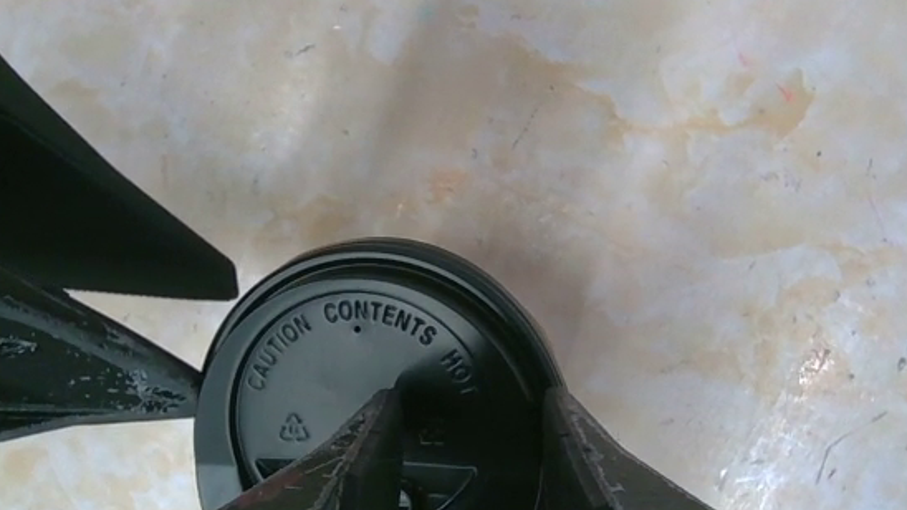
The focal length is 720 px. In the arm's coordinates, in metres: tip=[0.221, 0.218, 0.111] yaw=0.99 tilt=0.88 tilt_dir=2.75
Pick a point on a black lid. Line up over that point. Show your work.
Black lid: at (376, 315)
Spot straight below the gripper: (473, 403)
Offset right in the picture ≈ -0.019 m
Offset up in the picture ≈ 0.018 m
Picture right, in the arm's axes = (cos(yaw), sin(yaw)) = (cos(0.99), sin(0.99)) = (0.549, 0.836)
Picture up, in the arm's axes = (-sin(yaw), cos(yaw)) = (-0.836, 0.549)
Move = offset right × picture right + offset up × picture up = -0.019 × (0.549, 0.836) + 0.018 × (-0.836, 0.549) = (-0.025, -0.006) m
New position = tip + move = (0.221, 0.218) + (-0.025, -0.006) = (0.196, 0.212) m
Length of the move = √((-0.025)² + (-0.006)²) = 0.026 m
Lined up already (within 0.02 m)? 0.026 ≥ 0.02, so no
